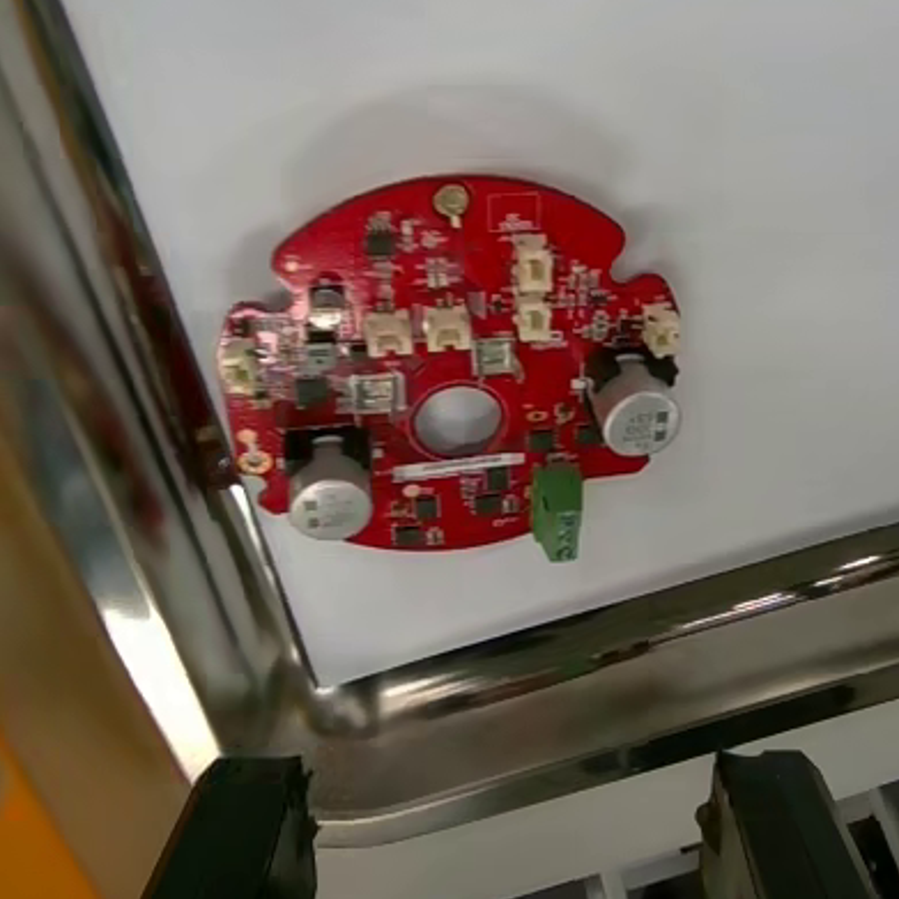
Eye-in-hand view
Across, is the round red circuit board bigger than 0.22 m? (yes/no)
no
If you measured straight from the round red circuit board at (449, 371) to the metal tray at (677, 610) with a ruler, what would you get?
approx 0.094 m
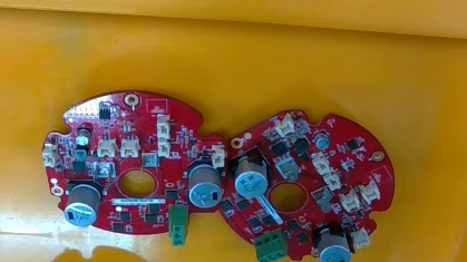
Across, is the red circuit boards bigger than 0.18 m? (yes/no)
no
